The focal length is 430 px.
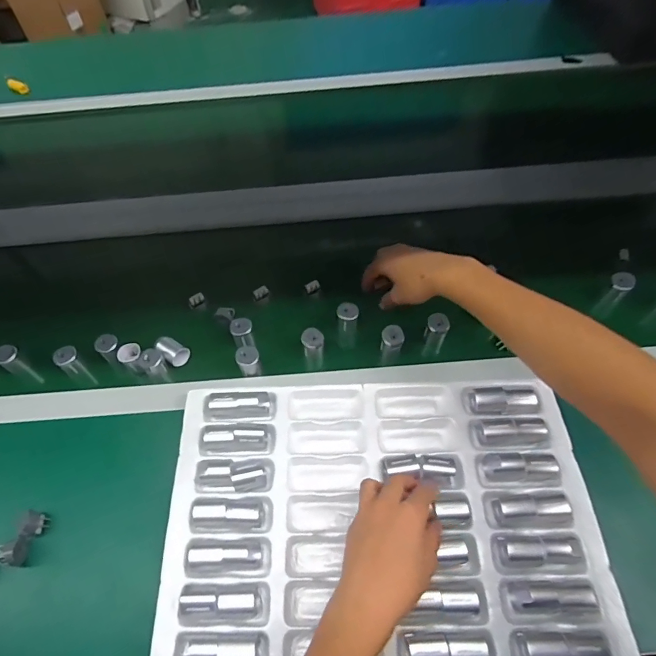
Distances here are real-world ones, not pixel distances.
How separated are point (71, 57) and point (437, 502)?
216.3 cm

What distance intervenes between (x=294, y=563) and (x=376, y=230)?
38.20 inches

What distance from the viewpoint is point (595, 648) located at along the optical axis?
37.0 cm

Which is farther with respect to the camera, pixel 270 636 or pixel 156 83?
pixel 156 83

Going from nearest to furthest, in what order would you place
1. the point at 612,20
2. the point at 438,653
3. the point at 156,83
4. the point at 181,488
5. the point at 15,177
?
the point at 438,653
the point at 181,488
the point at 612,20
the point at 15,177
the point at 156,83

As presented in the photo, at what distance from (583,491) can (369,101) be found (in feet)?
6.843

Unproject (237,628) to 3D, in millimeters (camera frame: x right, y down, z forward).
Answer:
(-90, 299, 387)

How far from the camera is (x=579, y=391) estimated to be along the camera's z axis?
1.330 ft

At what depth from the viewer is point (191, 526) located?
435 millimetres

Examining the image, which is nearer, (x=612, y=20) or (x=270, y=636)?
(x=270, y=636)

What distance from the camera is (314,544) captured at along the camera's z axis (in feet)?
1.435

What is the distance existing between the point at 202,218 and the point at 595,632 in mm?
792

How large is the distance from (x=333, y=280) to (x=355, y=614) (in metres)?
0.994

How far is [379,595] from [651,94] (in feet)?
4.844

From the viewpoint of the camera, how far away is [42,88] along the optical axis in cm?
174.7

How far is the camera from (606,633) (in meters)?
0.382

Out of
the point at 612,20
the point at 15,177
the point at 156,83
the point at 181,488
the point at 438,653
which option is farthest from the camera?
the point at 156,83

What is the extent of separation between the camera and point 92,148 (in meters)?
1.821

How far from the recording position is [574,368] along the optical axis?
1.325 feet

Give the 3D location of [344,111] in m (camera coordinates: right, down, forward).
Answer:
(0.074, -1.041, 2.235)

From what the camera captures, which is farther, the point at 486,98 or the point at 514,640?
the point at 486,98

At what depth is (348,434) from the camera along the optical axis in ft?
1.702

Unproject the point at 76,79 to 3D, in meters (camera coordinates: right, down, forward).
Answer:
(-1.031, -0.999, 1.828)
